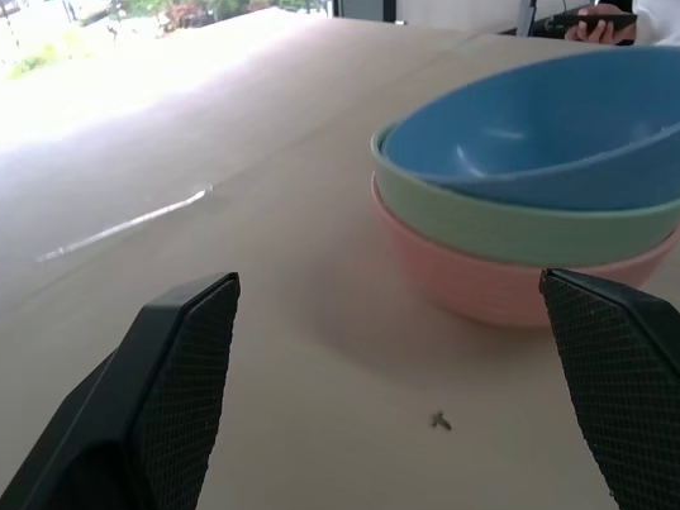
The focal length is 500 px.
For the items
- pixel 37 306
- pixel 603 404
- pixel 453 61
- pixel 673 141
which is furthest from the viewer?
pixel 453 61

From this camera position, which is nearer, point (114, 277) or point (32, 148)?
point (114, 277)

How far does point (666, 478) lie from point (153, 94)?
0.58 m

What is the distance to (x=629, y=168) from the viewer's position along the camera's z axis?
0.543 feet

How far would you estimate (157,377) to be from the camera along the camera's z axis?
6.4cm

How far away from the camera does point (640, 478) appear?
7.0 centimetres

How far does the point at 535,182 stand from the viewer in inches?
6.59

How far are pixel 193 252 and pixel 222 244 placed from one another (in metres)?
0.02

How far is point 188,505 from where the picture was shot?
2.89 inches

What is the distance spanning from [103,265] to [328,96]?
0.978 ft

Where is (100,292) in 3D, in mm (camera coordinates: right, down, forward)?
(-129, 21, 270)

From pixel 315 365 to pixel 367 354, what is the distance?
0.02 m

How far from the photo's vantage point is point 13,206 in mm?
360

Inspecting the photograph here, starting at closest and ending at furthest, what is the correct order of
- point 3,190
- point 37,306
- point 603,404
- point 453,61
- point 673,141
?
point 603,404, point 673,141, point 37,306, point 3,190, point 453,61

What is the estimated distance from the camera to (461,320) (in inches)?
8.95

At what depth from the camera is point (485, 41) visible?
641mm

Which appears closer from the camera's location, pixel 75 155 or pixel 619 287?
pixel 619 287

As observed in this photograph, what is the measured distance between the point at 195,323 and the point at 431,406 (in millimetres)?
138

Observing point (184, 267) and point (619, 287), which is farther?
point (184, 267)

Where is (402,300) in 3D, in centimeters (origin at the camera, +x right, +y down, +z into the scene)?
(3.0, 2.2, 24.2)

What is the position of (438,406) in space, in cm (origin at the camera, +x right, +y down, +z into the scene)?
(3.8, 5.9, 19.3)

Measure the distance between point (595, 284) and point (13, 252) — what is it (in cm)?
33.7

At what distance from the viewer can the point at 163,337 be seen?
70 mm
